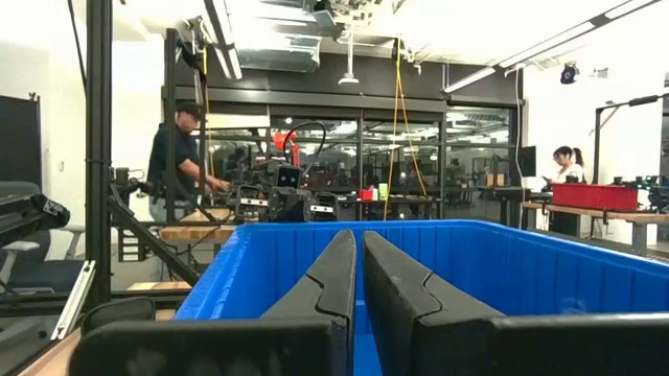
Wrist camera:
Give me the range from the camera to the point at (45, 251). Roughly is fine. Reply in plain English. Estimated at 238 cm.
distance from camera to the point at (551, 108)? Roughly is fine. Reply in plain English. Its depth is about 549 cm.
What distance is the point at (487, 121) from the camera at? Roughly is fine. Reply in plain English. Maybe 597 cm.
